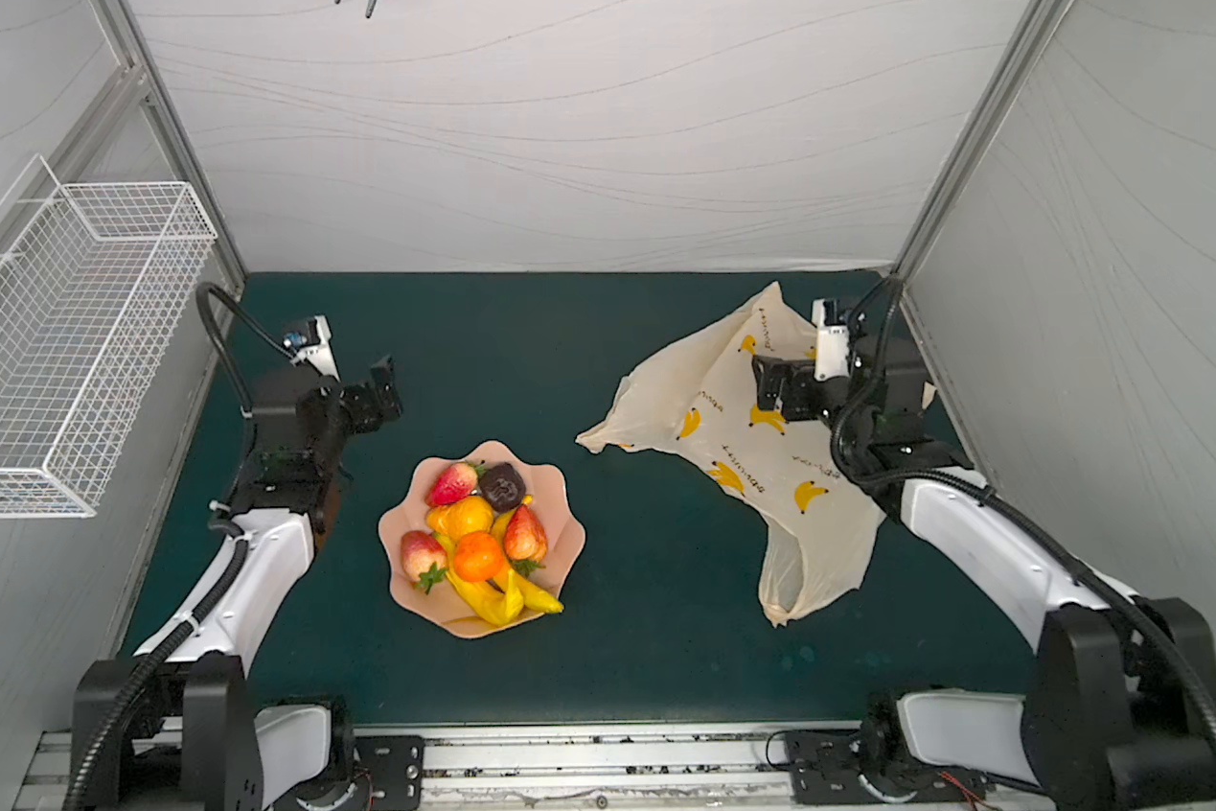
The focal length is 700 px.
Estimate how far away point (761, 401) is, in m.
0.824
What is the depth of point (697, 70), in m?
0.983
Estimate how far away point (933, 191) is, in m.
1.149
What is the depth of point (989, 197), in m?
1.063
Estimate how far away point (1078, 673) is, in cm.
43.1
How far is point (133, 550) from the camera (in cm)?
96.3
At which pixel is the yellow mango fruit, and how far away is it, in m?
(471, 515), 0.880 m
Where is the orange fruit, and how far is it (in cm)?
(477, 556), 83.0 cm
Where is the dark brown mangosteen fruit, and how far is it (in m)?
(503, 486), 0.896 m
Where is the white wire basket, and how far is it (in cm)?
(20, 387), 69.7 cm
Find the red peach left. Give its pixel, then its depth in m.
(424, 557), 0.844 m
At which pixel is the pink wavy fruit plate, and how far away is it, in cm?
(484, 550), 83.6 cm
